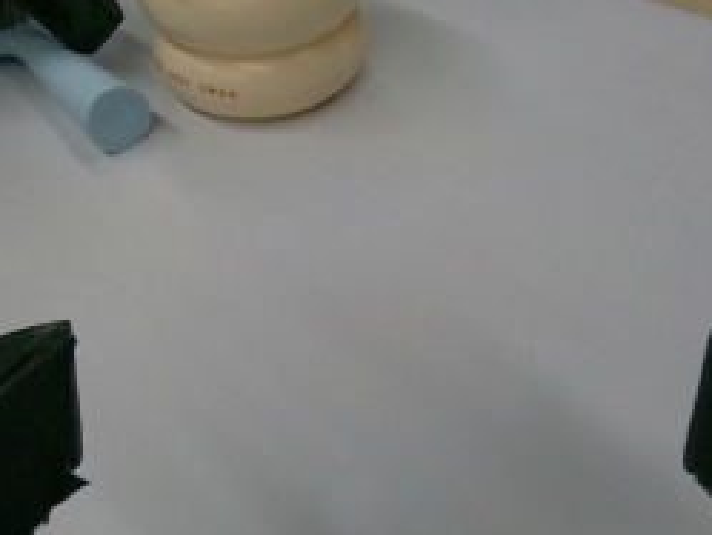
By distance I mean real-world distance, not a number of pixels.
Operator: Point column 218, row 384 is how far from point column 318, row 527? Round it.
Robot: I get 6 centimetres.
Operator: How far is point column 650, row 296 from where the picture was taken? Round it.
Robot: I'd estimate 23 centimetres.
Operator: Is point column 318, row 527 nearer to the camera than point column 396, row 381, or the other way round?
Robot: The closer one is point column 318, row 527.
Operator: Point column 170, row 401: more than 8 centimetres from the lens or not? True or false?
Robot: true
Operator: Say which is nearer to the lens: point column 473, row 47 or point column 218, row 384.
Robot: Pretty sure it's point column 218, row 384.
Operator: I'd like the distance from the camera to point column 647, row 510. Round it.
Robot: It's about 17 centimetres away.
